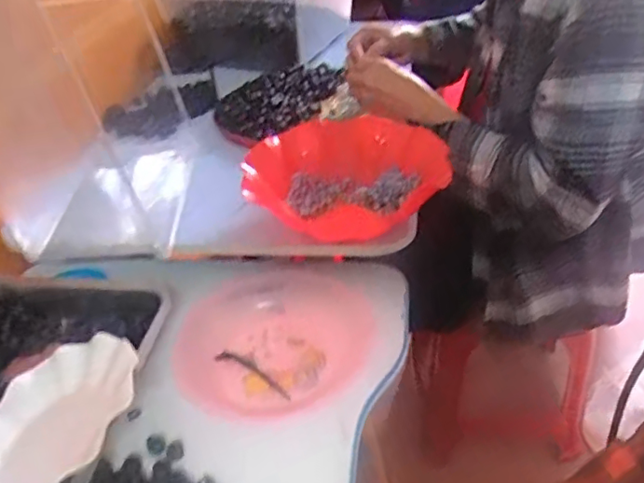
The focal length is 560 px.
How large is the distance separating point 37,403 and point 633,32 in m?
0.68

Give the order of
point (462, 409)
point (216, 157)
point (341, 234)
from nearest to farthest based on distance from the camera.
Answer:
point (341, 234), point (216, 157), point (462, 409)

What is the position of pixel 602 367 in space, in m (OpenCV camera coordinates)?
(0.579, 0.261, 1.125)

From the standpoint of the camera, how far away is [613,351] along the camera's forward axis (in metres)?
1.13

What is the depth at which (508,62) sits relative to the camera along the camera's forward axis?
694 millimetres

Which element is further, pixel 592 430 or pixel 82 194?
pixel 592 430

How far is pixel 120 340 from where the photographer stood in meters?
0.53

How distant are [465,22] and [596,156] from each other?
48.5 centimetres

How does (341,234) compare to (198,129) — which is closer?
(341,234)

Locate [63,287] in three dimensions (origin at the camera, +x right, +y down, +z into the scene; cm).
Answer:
(-28.4, 5.1, 64.1)

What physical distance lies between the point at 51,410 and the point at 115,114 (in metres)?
0.49

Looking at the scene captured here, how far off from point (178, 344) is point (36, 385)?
0.428ft

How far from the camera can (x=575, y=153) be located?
606 mm

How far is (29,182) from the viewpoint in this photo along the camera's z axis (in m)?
0.73

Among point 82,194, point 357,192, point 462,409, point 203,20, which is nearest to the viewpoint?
point 357,192

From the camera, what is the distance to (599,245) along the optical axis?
75.4 centimetres

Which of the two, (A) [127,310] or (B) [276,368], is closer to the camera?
(B) [276,368]

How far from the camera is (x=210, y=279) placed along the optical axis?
2.168 feet

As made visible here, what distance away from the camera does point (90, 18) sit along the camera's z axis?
0.97 meters

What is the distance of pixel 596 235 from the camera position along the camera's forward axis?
0.75 meters

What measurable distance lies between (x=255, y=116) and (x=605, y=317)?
59.4 cm

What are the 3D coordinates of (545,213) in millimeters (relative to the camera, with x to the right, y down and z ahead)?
(276, -34, 678)

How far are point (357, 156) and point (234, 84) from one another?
1.367 ft
